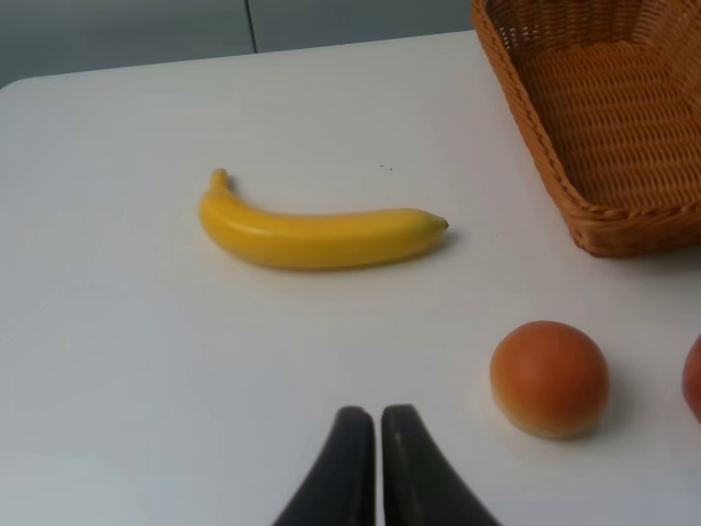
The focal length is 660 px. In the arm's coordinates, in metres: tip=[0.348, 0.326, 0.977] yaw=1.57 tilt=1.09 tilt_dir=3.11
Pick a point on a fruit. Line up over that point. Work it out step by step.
Fruit: pixel (548, 377)
Spot straight below the gripper: below the picture
Error right in the picture ~ 0.115 m
Error up in the picture ~ 0.129 m
Picture right, in the arm's axes = (cos(yaw), sin(yaw)) = (cos(1.57), sin(1.57)) = (0.001, 1.000)
Picture up, in the arm's axes = (-sin(yaw), cos(yaw)) = (-1.000, 0.001)
Move = error right * picture right + error up * picture up = 0.115 * (0.001, 1.000) + 0.129 * (-1.000, 0.001) = (-0.129, 0.115) m
New position = tip + move = (0.348, 0.326) + (-0.129, 0.115) = (0.219, 0.441) m
Distance to move = sqrt((-0.129)**2 + 0.115**2) = 0.173 m
Lined up before moving (within 0.02 m)? 0.173 >= 0.02, so no
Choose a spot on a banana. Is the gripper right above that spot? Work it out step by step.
Banana: pixel (317, 232)
Spot straight below the gripper: below the picture
Error right in the picture ~ -0.015 m
Error up in the picture ~ 0.251 m
Picture right, in the arm's axes = (cos(yaw), sin(yaw)) = (cos(1.57), sin(1.57)) = (0.001, 1.000)
Picture up, in the arm's axes = (-sin(yaw), cos(yaw)) = (-1.000, 0.001)
Move = error right * picture right + error up * picture up = -0.015 * (0.001, 1.000) + 0.251 * (-1.000, 0.001) = (-0.251, -0.015) m
New position = tip + move = (0.348, 0.326) + (-0.251, -0.015) = (0.097, 0.311) m
Distance to move = sqrt((-0.251)**2 + (-0.015)**2) = 0.251 m
Lined up (within 0.02 m)? 0.251 >= 0.02, so no
